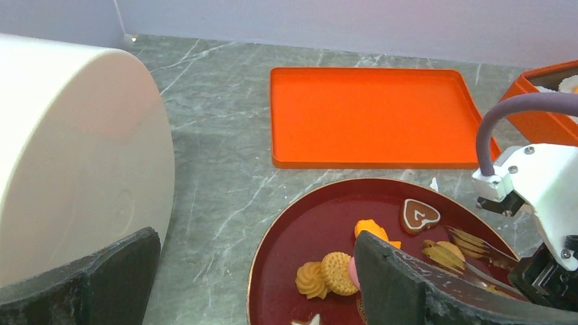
> Which side is the heart on compared to the orange box at 545,127 in the image, right or left?
left
> Moving the orange box at 545,127 toward the dark red plate at 309,232: up or down, as seen in the picture?
down
> I'm trying to figure out the layout here. Is the heart on the left or the right of the dark red plate at 309,232 in the photo?
right
